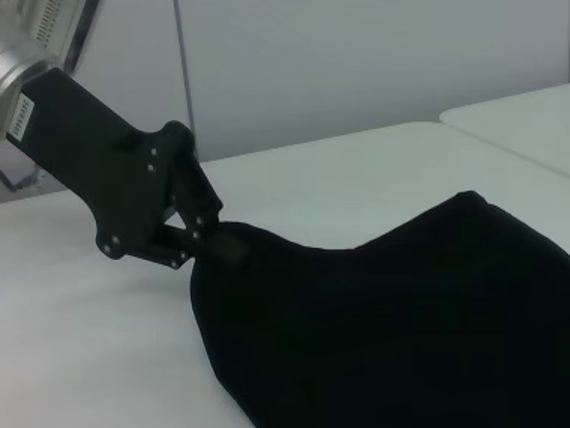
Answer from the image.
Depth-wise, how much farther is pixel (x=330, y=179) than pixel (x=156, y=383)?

25.2 centimetres.

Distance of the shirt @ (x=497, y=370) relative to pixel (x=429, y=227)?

16.2 centimetres.

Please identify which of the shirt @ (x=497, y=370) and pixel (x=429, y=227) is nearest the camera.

The shirt @ (x=497, y=370).

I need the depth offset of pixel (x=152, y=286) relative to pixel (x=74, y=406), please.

11.3 centimetres.

